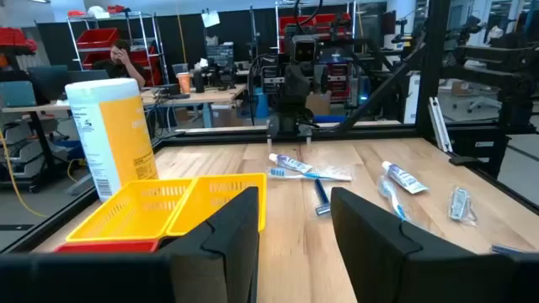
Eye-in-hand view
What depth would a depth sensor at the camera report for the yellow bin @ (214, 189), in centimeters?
Close to 44.7cm.
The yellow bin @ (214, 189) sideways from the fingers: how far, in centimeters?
Approximately 10.5cm to the left.
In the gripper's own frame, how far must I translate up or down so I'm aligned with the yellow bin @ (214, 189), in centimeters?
Move 15.2cm down.
